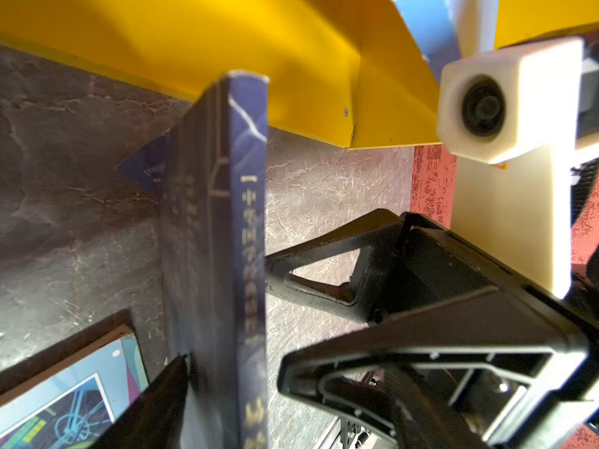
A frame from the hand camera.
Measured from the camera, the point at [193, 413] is 0.087 metres away.
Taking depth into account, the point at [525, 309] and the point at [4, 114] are 0.206 metres apart.
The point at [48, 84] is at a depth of 0.108 metres.
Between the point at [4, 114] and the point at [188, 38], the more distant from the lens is the point at [188, 38].
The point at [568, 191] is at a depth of 0.095 metres.
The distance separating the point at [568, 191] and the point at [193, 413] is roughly 0.150 metres.
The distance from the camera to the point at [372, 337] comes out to 0.083 metres.
